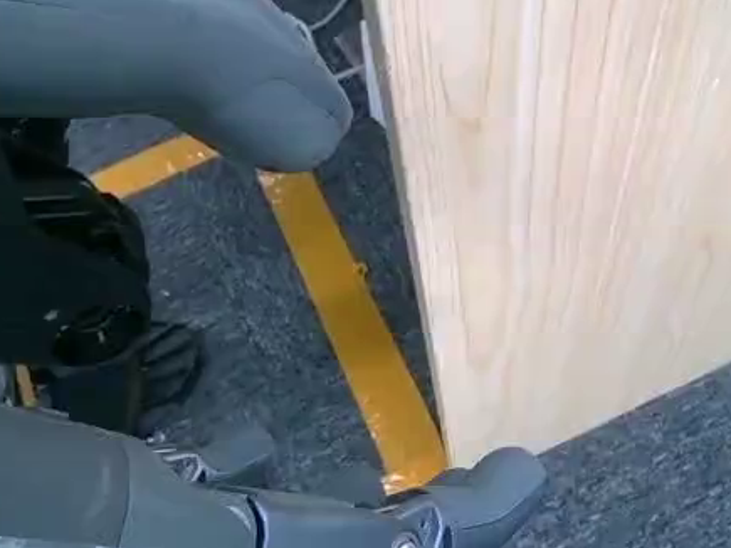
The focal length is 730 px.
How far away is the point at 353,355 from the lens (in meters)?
0.81

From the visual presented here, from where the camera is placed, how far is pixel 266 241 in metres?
0.90

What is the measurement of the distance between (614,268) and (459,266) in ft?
0.42

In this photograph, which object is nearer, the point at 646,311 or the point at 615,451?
the point at 646,311

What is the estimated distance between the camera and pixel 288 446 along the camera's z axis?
763 millimetres

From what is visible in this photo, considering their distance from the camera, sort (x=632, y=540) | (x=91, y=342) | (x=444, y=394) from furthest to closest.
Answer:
(x=632, y=540), (x=444, y=394), (x=91, y=342)

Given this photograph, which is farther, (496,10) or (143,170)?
(143,170)

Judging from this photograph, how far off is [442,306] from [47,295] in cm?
19.8

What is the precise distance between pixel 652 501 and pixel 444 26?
1.925 feet

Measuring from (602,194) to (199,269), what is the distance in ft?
2.02

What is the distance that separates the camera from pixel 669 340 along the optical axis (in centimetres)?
59.7

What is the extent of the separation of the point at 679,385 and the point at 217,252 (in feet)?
1.78

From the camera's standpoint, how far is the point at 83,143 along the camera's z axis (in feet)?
3.30

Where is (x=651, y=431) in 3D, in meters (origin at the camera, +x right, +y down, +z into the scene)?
(0.280, 0.154, 0.714)

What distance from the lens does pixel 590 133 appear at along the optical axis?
1.039ft

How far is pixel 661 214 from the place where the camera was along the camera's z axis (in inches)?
16.02

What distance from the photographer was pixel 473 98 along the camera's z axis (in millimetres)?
267

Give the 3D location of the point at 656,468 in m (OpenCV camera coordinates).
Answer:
(0.278, 0.186, 0.696)

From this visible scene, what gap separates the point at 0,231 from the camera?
30.2 centimetres

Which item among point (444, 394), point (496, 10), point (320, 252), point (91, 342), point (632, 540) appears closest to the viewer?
point (496, 10)

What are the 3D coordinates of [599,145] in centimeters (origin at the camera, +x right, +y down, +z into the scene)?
(10.4, -5.7, 32.6)

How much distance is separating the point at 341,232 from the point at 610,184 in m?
0.56

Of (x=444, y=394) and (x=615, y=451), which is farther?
(x=615, y=451)
